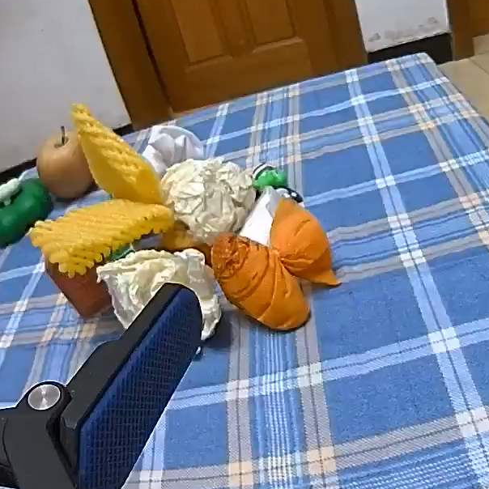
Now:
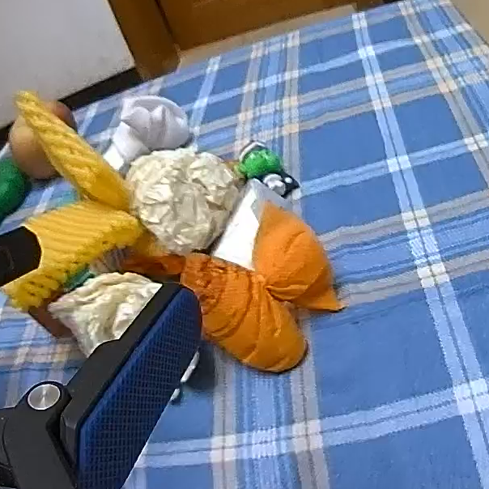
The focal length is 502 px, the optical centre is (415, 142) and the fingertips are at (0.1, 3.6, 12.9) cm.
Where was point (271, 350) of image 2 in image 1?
[282, 309]
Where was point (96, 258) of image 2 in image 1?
[135, 239]
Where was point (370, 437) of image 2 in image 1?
[361, 373]
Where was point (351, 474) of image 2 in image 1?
[346, 403]
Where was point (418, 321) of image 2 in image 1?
[400, 289]
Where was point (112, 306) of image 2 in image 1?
[150, 273]
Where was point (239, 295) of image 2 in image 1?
[258, 262]
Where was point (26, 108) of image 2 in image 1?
[79, 117]
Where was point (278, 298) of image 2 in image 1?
[289, 270]
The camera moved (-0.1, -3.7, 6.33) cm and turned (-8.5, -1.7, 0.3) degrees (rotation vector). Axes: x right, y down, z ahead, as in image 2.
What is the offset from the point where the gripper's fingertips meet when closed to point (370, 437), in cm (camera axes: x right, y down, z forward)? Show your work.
Match in image 1: (361, 373)
Lens distortion: too large to triangulate
Depth ≈ 16.6 cm
Right of the camera ≈ -1.7 cm
Down from the camera ≈ 11.2 cm
Offset = (right, down, depth) - fingertips = (-1.7, 11.2, 16.6) - (0.1, 3.6, 12.9) = (-1.8, 7.6, 3.7) cm
Between the fingers? no
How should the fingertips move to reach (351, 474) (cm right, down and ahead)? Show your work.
Match in image 1: (346, 403)
Lens distortion: too large to triangulate
Depth ≈ 15.4 cm
Right of the camera ≈ -2.4 cm
Down from the camera ≈ 12.2 cm
Offset = (right, down, depth) - fingertips = (-2.4, 12.2, 15.4) - (0.1, 3.6, 12.9) = (-2.5, 8.6, 2.5) cm
Between the fingers? no
